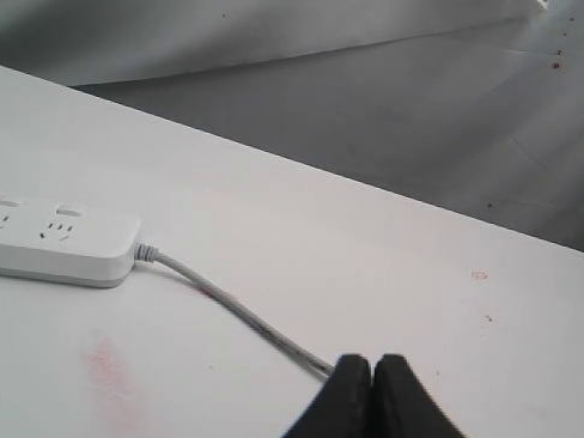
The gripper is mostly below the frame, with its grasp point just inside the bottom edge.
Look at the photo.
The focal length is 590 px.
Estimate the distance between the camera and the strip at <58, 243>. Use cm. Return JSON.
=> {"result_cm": 40.9}
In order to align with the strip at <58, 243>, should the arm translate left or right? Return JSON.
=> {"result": "left"}
